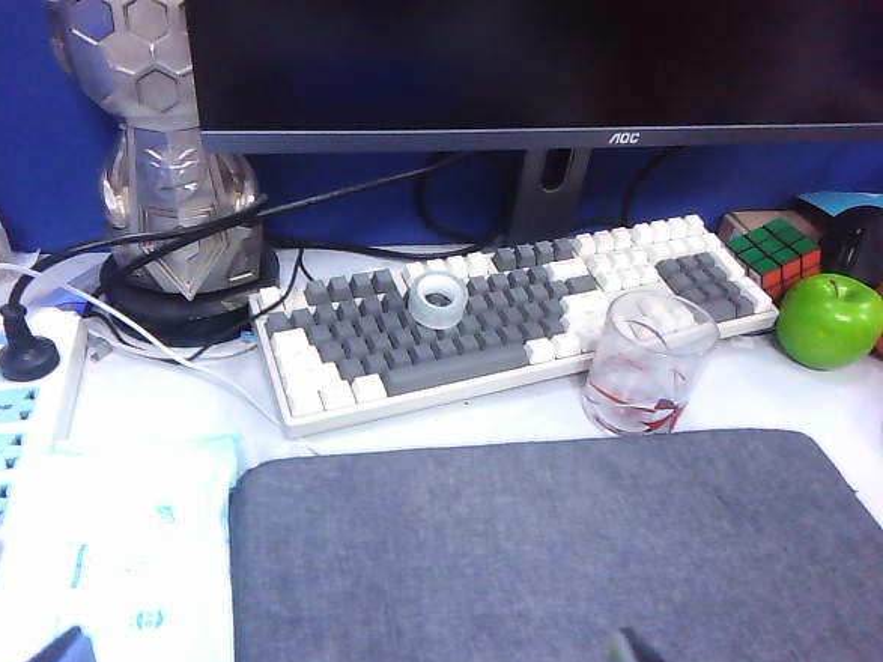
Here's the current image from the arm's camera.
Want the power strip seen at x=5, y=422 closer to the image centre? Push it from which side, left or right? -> left
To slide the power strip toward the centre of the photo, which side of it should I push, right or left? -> left
